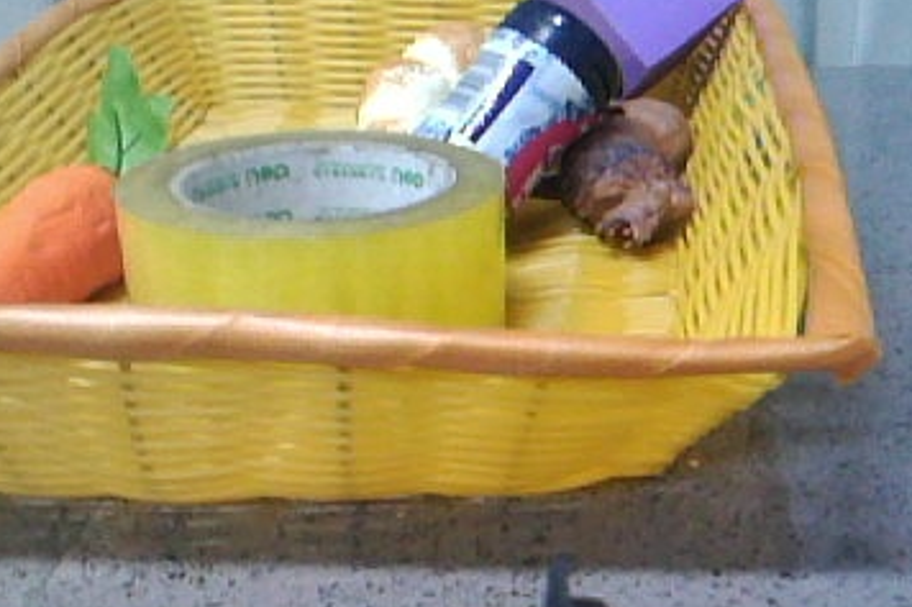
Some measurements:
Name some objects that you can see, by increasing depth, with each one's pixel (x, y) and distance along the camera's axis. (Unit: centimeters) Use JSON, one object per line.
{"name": "yellow tape roll", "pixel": [359, 224], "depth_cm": 32.6}
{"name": "brown lumpy object", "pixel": [616, 178], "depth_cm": 43.6}
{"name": "beige lumpy object", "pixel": [400, 93], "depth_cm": 48.4}

